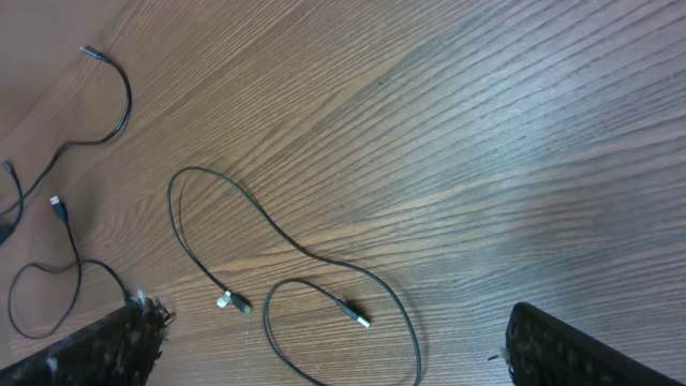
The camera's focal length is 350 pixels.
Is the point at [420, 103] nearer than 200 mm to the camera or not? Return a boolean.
False
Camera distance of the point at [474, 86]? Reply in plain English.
From the look of it, the point at [474, 86] is 271 mm from the camera.
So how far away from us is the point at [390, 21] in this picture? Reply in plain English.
Looking through the camera, the point at [390, 21] is about 299 mm away.
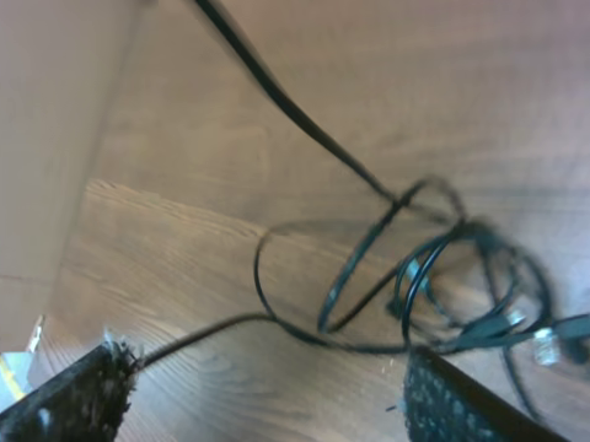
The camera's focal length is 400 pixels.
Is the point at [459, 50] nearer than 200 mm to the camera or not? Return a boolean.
False
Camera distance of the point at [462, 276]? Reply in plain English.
From the look of it, the point at [462, 276] is 334 mm from the camera.
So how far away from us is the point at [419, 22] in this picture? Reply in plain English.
Looking through the camera, the point at [419, 22] is about 412 mm away.
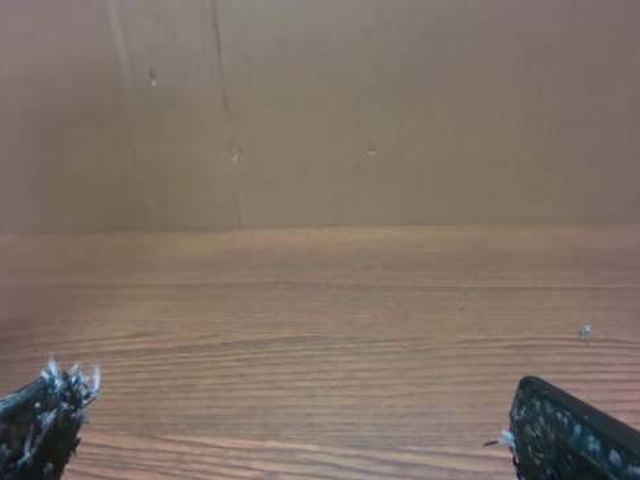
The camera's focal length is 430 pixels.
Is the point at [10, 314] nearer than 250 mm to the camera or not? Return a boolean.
False
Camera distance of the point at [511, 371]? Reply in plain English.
From the look of it, the point at [511, 371] is 359 mm from the camera.
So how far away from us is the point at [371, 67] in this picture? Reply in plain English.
Looking through the camera, the point at [371, 67] is about 550 mm away.
